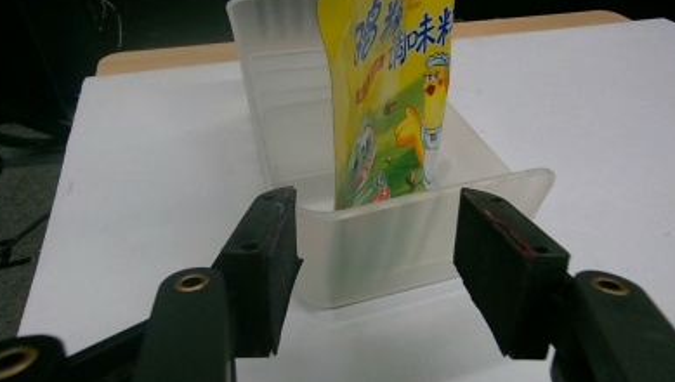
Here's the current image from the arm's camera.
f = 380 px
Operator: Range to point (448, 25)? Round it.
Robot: Estimated at 20 centimeters.
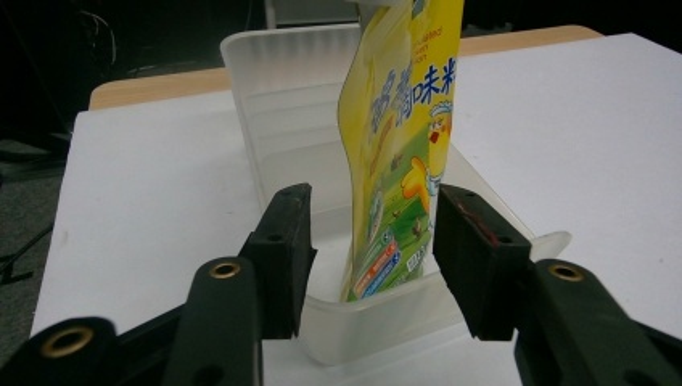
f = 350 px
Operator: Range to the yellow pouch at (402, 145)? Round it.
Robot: Estimated at 17 centimeters.
